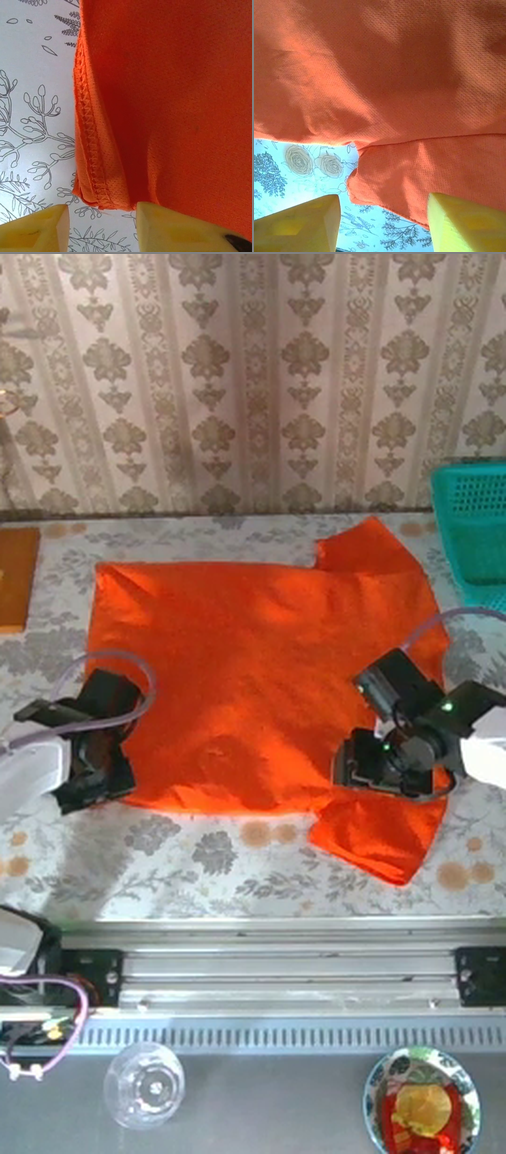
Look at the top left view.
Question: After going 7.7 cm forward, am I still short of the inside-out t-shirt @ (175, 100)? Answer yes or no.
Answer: No

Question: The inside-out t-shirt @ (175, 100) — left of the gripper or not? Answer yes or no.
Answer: No

